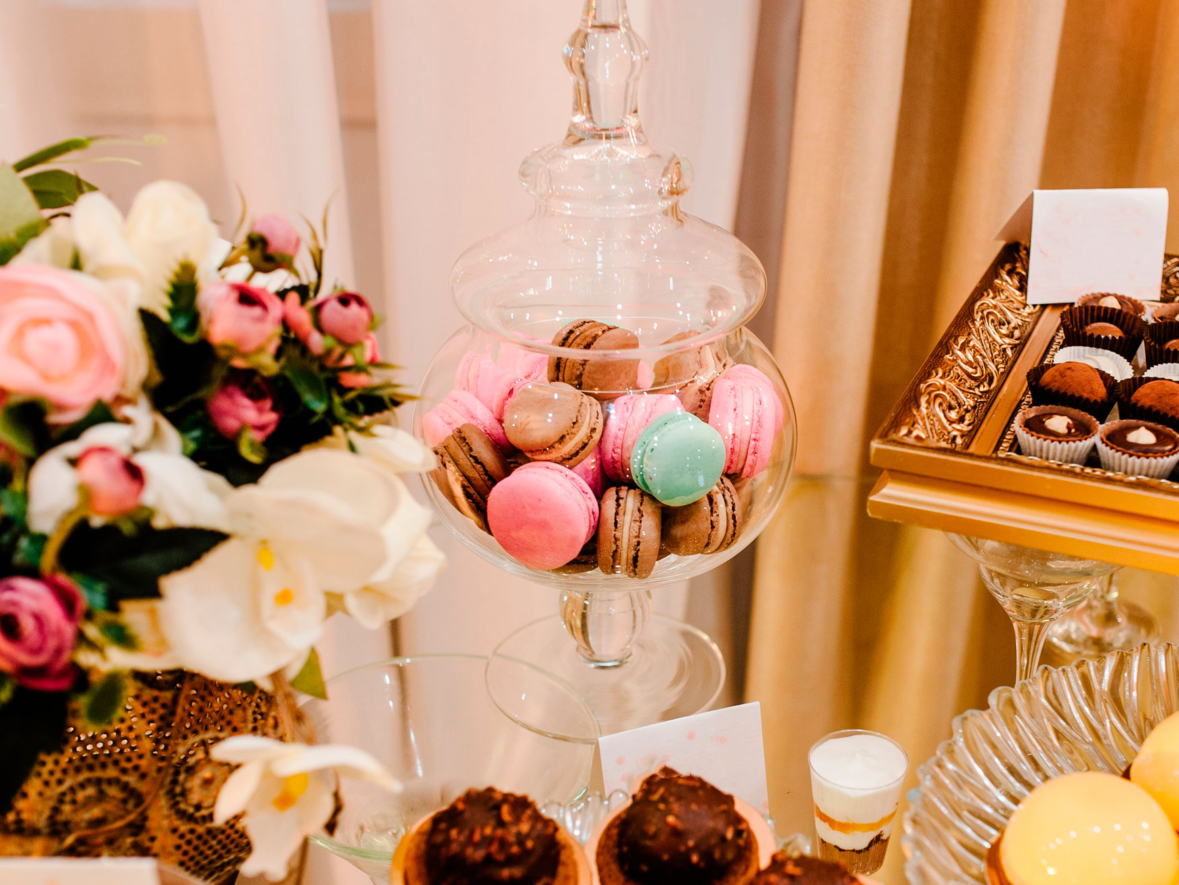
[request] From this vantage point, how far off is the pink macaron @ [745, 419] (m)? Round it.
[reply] Looks like 0.77m.
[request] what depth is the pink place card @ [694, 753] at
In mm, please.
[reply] Approximately 710mm.
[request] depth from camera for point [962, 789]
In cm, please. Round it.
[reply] I'd estimate 67cm.
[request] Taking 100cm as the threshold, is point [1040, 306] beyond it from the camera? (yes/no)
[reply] no
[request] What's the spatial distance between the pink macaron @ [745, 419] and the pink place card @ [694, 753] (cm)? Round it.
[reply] Just about 15cm.
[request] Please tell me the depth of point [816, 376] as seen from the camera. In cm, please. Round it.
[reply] That's 97cm.
